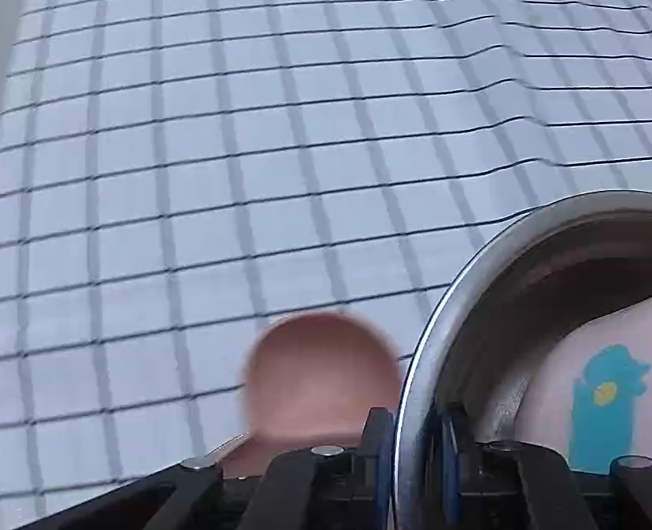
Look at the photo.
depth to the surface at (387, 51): 45.9 cm
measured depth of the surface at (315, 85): 43.6 cm
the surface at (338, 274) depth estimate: 36.9 cm
